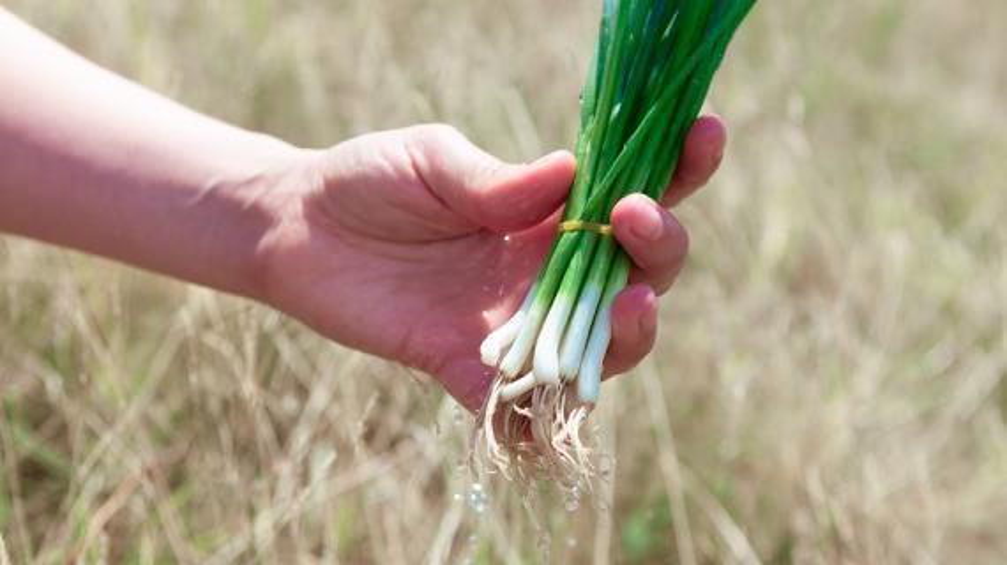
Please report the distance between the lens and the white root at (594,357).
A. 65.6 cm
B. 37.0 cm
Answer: A. 65.6 cm
